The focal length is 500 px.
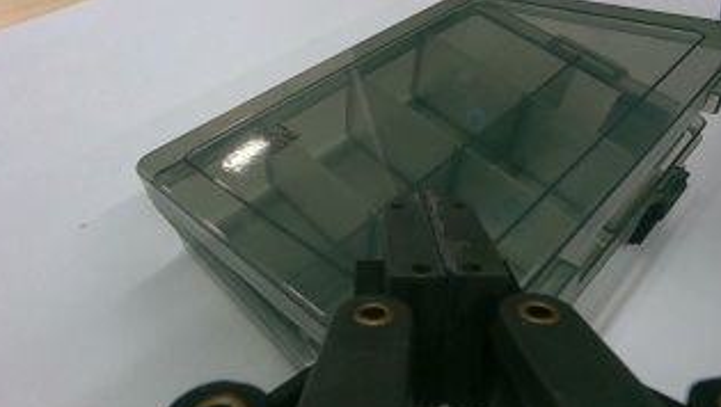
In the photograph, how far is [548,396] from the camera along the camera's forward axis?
0.179 feet

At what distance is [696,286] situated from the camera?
20.9 centimetres

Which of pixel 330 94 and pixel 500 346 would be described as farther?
pixel 330 94

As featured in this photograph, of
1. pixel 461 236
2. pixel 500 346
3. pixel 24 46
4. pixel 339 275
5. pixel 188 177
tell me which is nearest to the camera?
pixel 500 346

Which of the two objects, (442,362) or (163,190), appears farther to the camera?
(163,190)

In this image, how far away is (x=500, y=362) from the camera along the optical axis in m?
0.072

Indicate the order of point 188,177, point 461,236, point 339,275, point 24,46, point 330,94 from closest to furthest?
point 461,236, point 339,275, point 188,177, point 330,94, point 24,46

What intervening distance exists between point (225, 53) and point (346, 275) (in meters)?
0.191

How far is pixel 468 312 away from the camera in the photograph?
0.257 feet

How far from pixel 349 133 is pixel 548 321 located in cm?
18.0

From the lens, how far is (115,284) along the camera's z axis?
7.73 inches

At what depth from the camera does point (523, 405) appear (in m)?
0.065

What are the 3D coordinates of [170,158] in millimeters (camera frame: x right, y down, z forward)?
(-69, -16, 184)

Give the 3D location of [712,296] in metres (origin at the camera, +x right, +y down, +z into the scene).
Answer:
(0.152, 0.040, 0.206)

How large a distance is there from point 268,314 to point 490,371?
110 mm

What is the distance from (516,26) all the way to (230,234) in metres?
0.181

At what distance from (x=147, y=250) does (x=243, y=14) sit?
18.1 centimetres

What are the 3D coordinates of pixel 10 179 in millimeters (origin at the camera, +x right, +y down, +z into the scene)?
(-154, -11, 226)

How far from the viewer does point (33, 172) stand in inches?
9.01

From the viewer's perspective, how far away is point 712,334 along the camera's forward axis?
0.195 metres

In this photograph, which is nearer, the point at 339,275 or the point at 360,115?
the point at 339,275

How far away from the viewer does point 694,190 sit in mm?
246

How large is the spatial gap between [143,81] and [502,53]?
0.627ft
